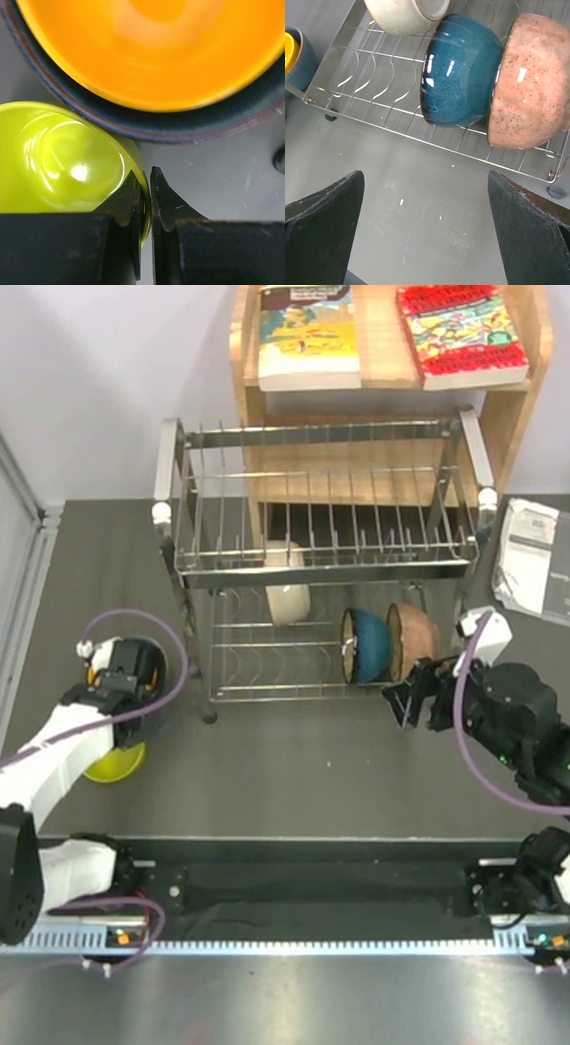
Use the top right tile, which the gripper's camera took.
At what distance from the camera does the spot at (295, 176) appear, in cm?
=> Estimated at 44.0 cm.
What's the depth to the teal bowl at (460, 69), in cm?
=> 22.2 cm from the camera.
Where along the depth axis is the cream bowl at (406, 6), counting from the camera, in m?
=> Roughly 0.301 m.
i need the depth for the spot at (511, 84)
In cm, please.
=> Depth: 18.7 cm.
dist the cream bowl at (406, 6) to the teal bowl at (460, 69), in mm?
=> ~139 mm
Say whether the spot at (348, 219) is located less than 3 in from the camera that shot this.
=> No.
